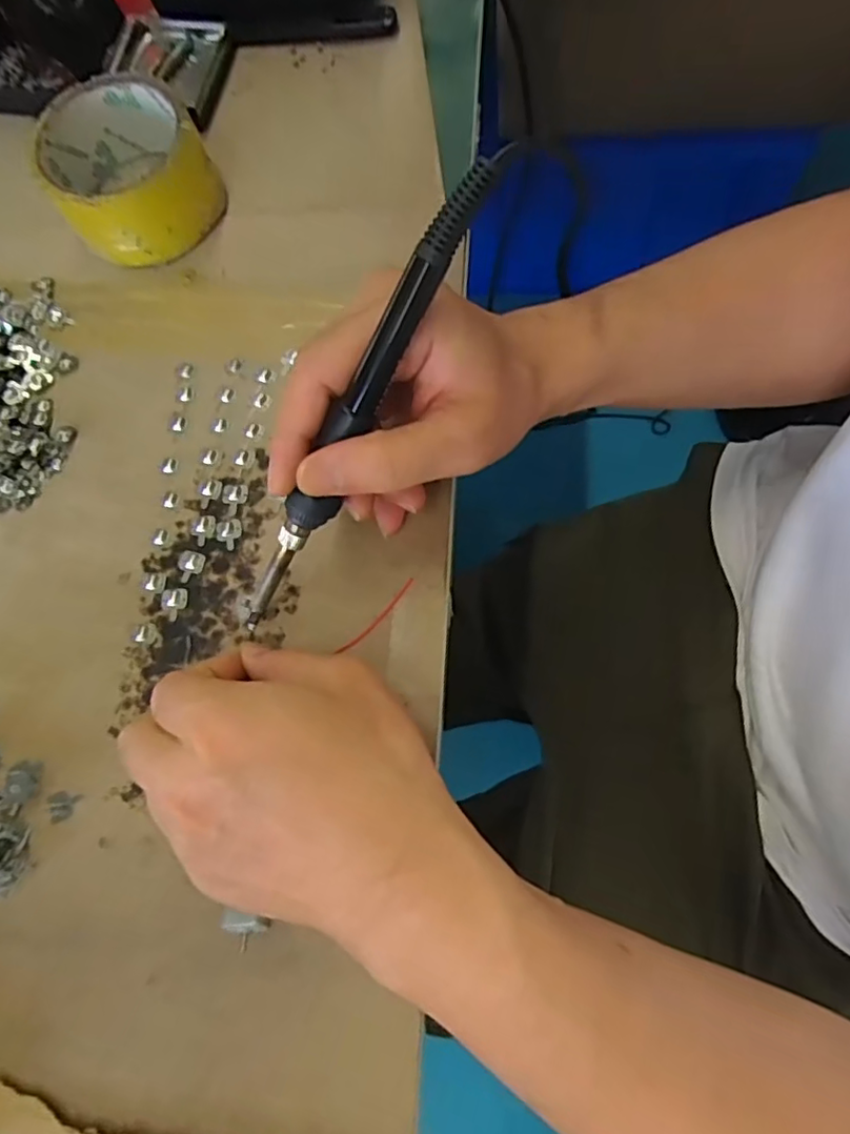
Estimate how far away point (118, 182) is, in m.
0.322
